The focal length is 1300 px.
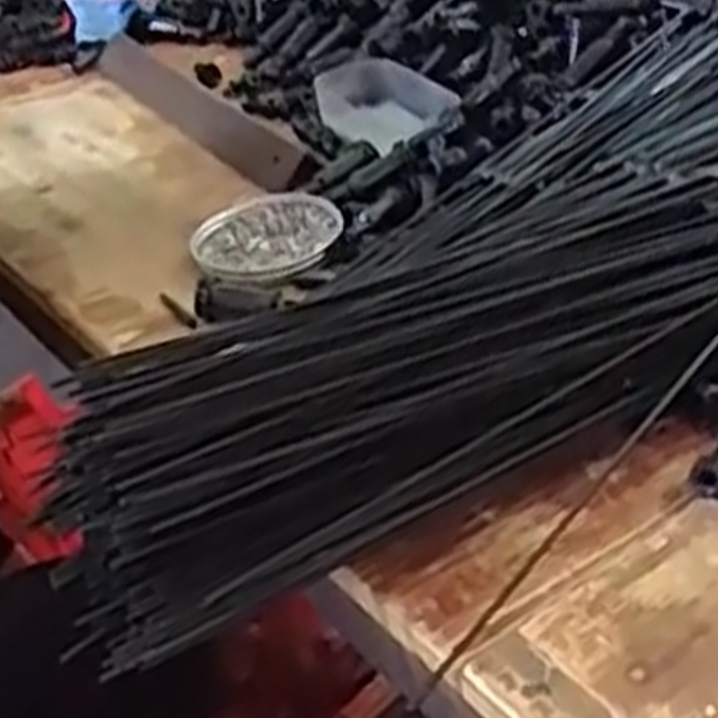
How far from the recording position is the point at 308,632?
132.3cm

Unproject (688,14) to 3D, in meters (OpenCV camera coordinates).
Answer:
(0.220, -0.229, 0.842)

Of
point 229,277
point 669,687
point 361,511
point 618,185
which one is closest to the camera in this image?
point 669,687

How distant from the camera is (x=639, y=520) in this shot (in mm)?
562

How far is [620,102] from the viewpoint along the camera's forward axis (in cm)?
77.6

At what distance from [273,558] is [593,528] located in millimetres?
136

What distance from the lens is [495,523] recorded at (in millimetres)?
572

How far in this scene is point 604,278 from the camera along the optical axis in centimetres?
59.3

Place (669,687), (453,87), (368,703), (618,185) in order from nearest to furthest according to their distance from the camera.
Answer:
(669,687)
(618,185)
(453,87)
(368,703)

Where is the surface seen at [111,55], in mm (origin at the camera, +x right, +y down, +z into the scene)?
(-205, -251, 1080)

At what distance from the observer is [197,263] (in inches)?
31.21

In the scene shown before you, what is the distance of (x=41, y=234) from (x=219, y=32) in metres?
0.299

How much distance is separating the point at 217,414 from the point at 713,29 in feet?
1.529

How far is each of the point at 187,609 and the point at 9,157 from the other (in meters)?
0.514

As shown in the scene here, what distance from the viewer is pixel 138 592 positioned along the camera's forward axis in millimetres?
539

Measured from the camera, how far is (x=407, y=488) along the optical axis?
547 mm

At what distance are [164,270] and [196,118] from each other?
0.670 feet

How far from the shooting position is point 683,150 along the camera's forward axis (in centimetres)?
67.0

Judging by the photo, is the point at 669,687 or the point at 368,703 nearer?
the point at 669,687

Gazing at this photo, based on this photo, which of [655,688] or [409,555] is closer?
[655,688]

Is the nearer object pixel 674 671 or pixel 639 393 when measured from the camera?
pixel 674 671

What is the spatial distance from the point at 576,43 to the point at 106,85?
39.3 centimetres

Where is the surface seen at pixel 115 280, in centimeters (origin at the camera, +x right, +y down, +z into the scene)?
(-14.5, -4.7, 79.0)
